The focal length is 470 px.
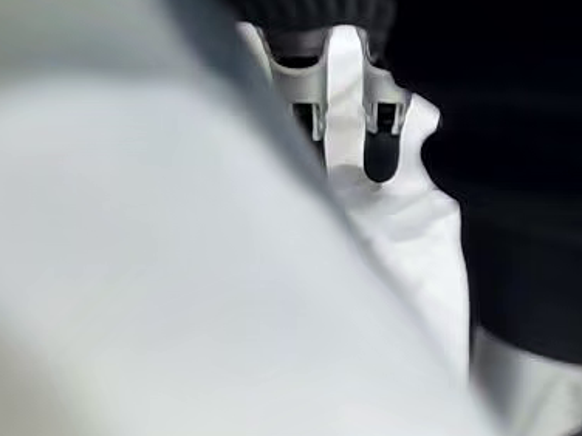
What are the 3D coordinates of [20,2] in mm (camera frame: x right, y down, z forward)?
(-48, -39, 96)

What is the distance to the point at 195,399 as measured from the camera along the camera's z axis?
7.4cm

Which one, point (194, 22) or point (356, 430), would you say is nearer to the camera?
point (356, 430)

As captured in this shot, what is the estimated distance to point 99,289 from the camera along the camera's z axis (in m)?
0.08

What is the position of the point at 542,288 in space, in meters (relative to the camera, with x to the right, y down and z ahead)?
(0.040, 0.011, 0.069)

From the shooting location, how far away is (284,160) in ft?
0.31

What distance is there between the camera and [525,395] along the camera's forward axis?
77 mm

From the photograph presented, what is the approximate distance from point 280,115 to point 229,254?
0.03 m

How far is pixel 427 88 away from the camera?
6.9cm

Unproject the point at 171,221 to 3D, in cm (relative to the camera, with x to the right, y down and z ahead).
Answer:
(-2.1, 0.1, 8.7)

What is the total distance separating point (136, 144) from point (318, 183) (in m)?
0.03

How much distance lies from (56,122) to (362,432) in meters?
0.07

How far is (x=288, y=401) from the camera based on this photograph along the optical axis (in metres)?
0.07

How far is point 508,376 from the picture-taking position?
79mm

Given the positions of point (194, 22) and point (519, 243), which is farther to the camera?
point (194, 22)

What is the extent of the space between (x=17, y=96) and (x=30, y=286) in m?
0.04

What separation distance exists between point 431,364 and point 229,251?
0.04m

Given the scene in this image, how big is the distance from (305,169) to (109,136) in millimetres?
36

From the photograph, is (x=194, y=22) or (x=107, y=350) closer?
(x=107, y=350)

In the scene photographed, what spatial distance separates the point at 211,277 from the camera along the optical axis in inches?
3.28

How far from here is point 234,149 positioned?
0.310 feet
